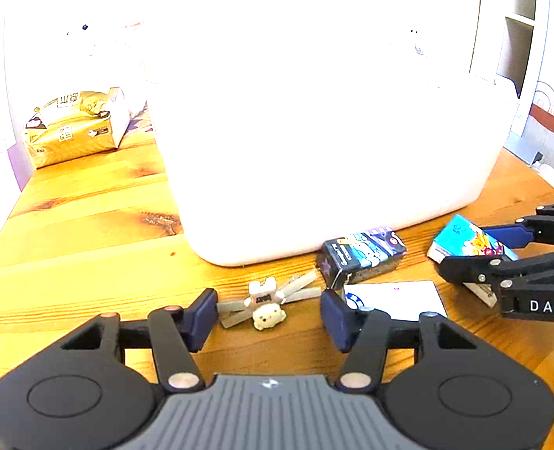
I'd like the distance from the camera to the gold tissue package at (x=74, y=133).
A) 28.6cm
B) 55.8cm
A
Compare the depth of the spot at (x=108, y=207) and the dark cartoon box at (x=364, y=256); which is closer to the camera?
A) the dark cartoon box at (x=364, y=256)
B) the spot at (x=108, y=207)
A
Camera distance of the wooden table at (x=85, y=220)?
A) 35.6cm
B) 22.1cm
B
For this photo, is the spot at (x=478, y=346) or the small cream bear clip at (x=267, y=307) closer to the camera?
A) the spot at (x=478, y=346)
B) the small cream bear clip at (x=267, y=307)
A
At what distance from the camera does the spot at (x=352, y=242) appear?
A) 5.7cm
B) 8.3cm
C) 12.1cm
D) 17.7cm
D
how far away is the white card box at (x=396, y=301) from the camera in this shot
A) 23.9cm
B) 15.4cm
B
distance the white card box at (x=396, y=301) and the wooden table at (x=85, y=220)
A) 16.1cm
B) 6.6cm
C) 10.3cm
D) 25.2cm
D
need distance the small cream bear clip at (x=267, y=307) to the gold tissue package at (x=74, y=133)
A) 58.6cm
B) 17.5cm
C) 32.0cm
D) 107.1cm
C
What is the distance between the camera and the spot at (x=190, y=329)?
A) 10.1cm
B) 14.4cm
A
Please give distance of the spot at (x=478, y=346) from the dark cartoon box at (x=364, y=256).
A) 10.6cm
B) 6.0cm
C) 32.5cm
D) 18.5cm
A
